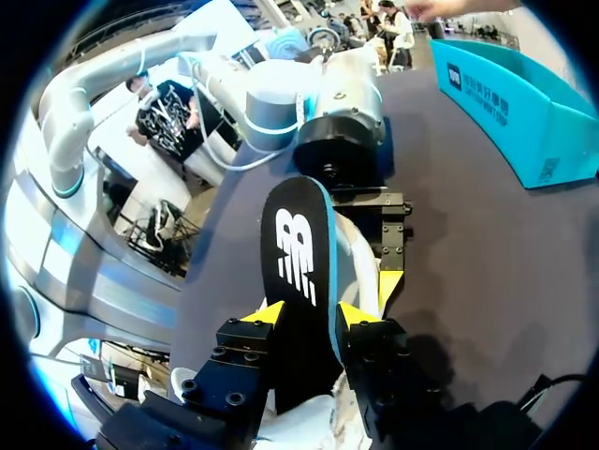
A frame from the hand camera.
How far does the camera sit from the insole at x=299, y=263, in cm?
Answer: About 11.5 centimeters from the camera.
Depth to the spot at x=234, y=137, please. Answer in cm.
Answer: The spot at x=234, y=137 sits about 276.2 centimeters away.
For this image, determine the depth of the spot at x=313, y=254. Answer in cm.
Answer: Looks like 11.0 centimeters.
